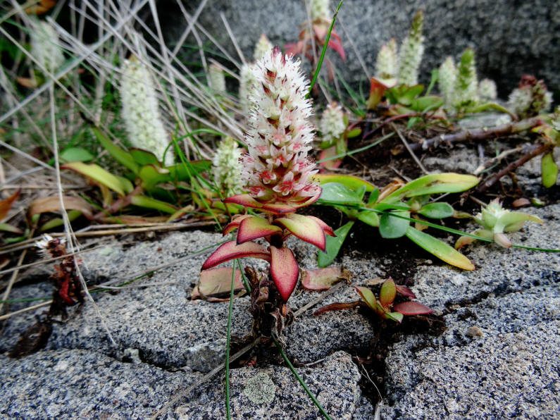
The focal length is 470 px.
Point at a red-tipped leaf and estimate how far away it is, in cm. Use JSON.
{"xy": [235, 253], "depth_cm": 14.2}
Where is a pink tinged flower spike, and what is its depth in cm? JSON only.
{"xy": [278, 138], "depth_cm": 13.6}
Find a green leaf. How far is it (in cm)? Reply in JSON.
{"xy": [435, 184], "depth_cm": 20.5}
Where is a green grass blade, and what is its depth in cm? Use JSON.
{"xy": [228, 344], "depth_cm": 14.3}
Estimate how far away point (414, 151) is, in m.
0.267
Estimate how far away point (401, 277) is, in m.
0.182
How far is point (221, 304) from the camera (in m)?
0.174
